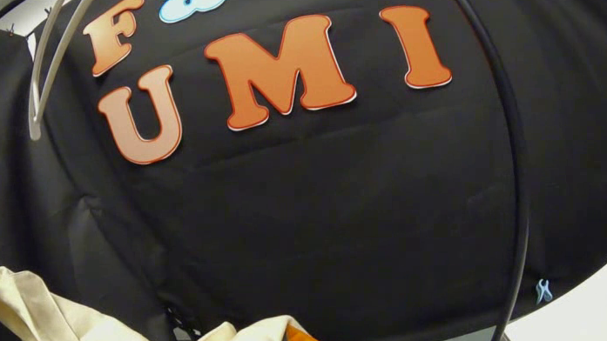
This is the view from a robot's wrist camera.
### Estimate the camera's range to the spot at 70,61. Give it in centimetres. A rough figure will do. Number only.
74

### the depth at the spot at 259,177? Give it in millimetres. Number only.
818

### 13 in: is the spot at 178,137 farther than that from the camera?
yes

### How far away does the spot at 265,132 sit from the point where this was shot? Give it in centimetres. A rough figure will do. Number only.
79

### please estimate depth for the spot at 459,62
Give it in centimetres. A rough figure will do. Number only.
75

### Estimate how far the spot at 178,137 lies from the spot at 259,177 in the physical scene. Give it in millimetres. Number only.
294

